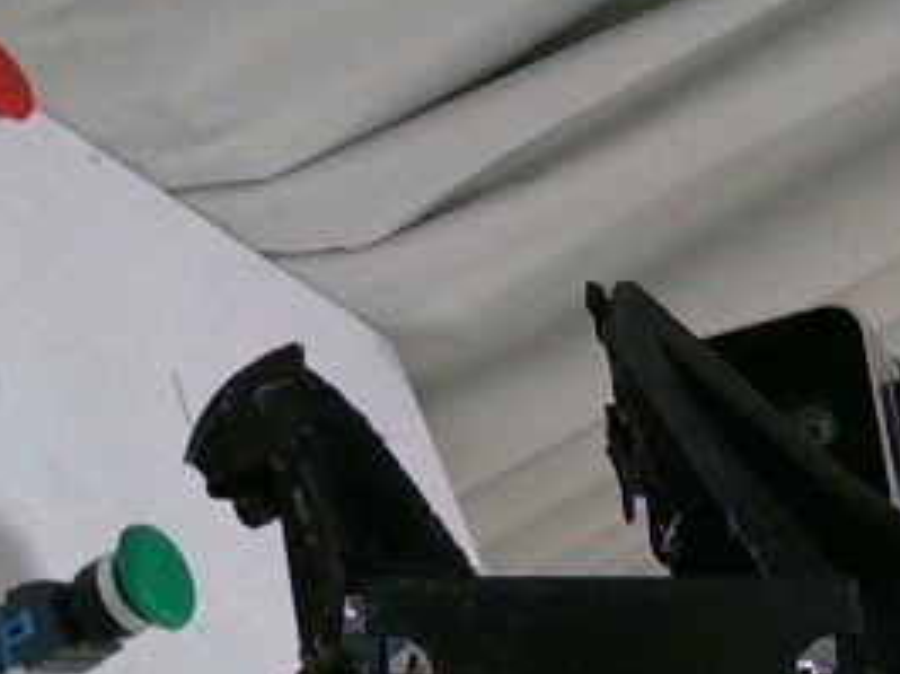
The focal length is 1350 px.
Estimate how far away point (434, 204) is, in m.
0.886
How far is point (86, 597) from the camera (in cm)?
44.5
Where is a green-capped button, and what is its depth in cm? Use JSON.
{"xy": [157, 580], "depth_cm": 45.3}
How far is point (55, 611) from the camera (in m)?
0.449
